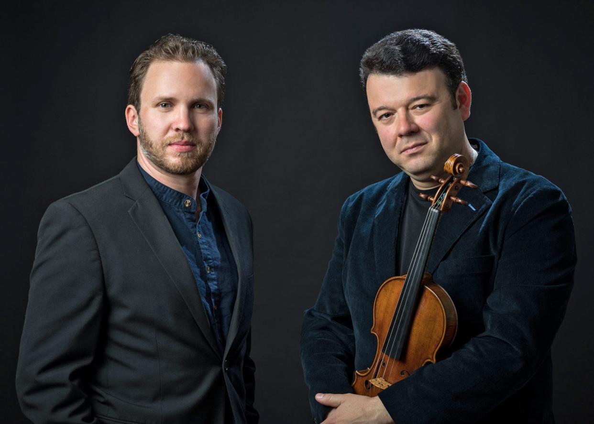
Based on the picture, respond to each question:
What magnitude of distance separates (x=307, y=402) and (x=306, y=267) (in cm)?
86

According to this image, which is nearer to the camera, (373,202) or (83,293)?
(83,293)

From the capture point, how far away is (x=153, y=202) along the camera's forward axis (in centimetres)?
236

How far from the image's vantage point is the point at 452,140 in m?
2.26

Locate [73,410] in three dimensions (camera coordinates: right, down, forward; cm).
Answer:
(-71, 63, 211)

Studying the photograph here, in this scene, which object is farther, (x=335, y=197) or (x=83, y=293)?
(x=335, y=197)

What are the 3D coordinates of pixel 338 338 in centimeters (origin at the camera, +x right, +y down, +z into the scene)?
(16, 48, 252)

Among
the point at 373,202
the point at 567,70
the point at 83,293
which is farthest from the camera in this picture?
the point at 567,70

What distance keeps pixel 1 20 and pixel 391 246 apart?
9.22 feet

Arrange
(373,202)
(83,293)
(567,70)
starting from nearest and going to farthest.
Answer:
(83,293)
(373,202)
(567,70)

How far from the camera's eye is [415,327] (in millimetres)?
2049

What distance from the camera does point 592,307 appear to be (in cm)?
418

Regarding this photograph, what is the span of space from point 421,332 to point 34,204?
109 inches

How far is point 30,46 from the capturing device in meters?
3.93

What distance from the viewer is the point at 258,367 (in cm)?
427

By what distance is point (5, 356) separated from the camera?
399 cm

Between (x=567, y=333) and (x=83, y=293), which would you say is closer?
(x=83, y=293)

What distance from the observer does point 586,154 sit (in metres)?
4.08

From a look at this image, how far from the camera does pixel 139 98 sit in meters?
2.49

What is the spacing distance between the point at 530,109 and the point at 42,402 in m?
3.22

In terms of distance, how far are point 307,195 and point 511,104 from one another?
4.52 ft

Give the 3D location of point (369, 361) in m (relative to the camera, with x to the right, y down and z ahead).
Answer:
(0.25, 0.52, 2.33)

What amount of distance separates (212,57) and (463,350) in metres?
1.40
